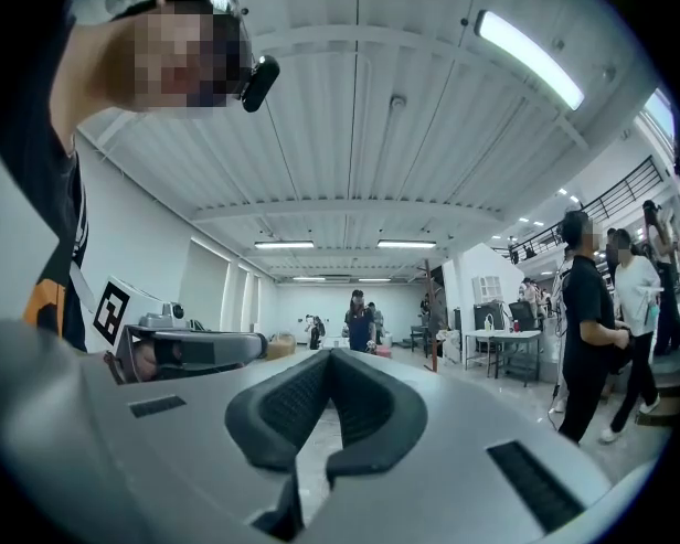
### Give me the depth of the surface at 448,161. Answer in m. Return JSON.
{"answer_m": 1.47}

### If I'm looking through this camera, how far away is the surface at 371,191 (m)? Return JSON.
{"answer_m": 2.08}

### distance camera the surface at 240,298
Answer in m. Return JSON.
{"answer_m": 4.21}

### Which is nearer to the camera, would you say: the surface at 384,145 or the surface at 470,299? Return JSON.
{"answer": "surface at 384,145"}

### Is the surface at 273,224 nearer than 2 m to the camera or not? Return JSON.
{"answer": false}

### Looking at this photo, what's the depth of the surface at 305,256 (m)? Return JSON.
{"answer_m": 3.99}

